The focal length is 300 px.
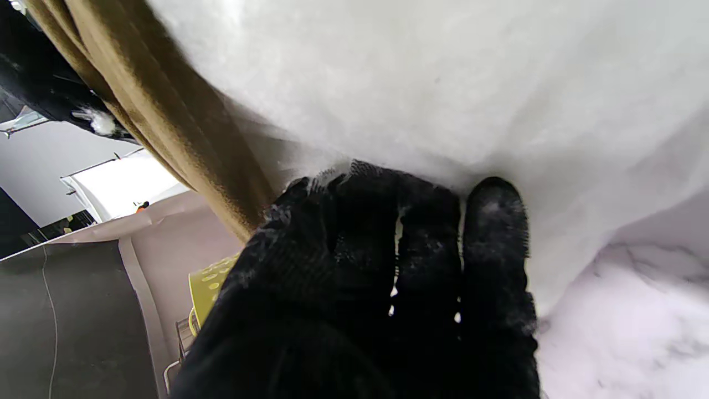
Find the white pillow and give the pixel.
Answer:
[442, 82]

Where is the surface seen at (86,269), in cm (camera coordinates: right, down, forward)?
(-66.8, 14.5, 76.5)

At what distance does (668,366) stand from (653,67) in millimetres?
130

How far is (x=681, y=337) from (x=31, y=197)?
4452mm

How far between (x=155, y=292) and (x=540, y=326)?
0.804 meters

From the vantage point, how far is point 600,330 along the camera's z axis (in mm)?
152

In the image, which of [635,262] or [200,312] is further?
[200,312]

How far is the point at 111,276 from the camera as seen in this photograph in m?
0.752

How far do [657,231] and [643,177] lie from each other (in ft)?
0.072

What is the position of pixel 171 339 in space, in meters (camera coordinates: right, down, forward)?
(-0.372, 0.269, 0.636)

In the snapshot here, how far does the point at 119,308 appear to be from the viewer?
2.253 feet

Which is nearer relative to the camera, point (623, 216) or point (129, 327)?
point (623, 216)

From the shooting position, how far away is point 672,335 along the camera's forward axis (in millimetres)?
125

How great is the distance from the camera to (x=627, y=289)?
0.433 feet

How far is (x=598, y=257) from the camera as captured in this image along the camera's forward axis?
0.135 m

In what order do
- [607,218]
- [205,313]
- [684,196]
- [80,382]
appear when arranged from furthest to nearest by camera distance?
[80,382] > [205,313] > [607,218] > [684,196]

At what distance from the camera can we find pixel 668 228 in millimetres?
110

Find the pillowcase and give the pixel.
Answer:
(167,111)

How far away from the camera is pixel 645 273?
0.404ft
